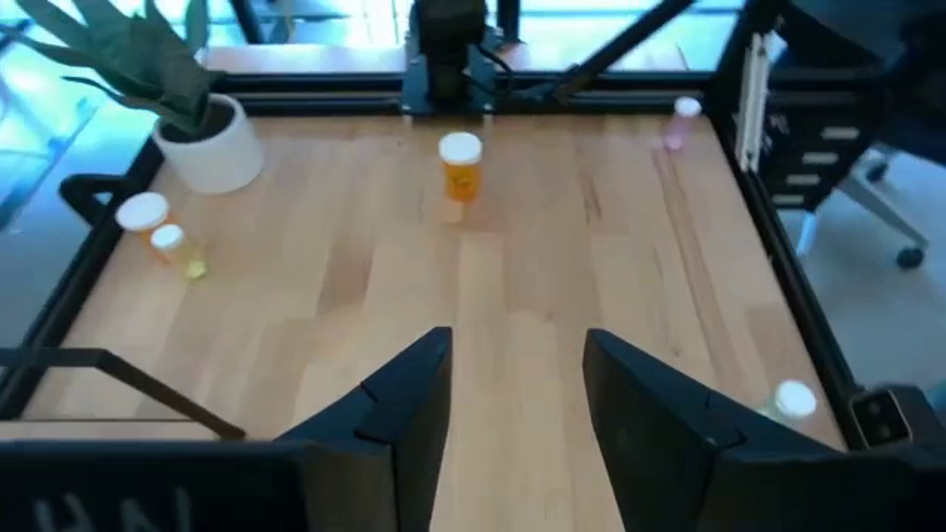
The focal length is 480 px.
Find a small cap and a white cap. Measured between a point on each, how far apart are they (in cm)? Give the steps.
Small cap: at (795, 401), depth: about 35.5 cm
White cap: at (461, 147), depth: about 51.1 cm
Difference across the image: about 34.3 cm
Depth difference = 51.1 - 35.5 = 15.6 cm
Total distance = sqrt(difference across the image^2 + depth difference^2) = sqrt(34.3^2 + 15.6^2) = 37.7 cm
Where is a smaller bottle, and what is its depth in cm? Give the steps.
Pixel: (172, 244)
Edge pixels: (158, 228), (203, 273)
Apparent span = sqrt((203 - 158)^2 + (273 - 228)^2) = 64 px
Real span: about 6.4 cm
Distance from the camera = focal length * real span / apparent span = 480 * 6.4 / 64 = 48.0 cm
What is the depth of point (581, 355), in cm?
44.7
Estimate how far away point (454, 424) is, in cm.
41.0
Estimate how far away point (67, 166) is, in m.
1.821
